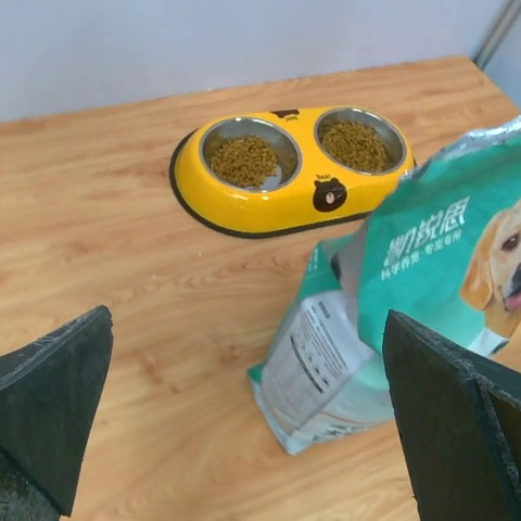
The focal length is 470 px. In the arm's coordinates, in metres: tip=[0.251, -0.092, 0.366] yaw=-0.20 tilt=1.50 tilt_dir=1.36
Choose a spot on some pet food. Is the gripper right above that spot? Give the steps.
Pet food: pixel (447, 257)
Where the gripper would land: (201, 498)
Offset right in the image ≈ 0.125 m
Offset up in the image ≈ 0.088 m
Image right, in the arm's axes = (cos(yaw), sin(yaw)) = (cos(-0.20), sin(-0.20)) = (0.980, -0.199)
Image up, in the arm's axes = (-sin(yaw), cos(yaw)) = (0.199, 0.980)
Move = offset right * image right + offset up * image up = 0.125 * (0.980, -0.199) + 0.088 * (0.199, 0.980) = (0.140, 0.061) m
New position = tip + move = (0.251, -0.092) + (0.140, 0.061) = (0.391, -0.031) m
Distance to move = sqrt(0.140^2 + 0.061^2) = 0.153 m
Lined up (within 0.02 m)? 0.153 >= 0.02, so no
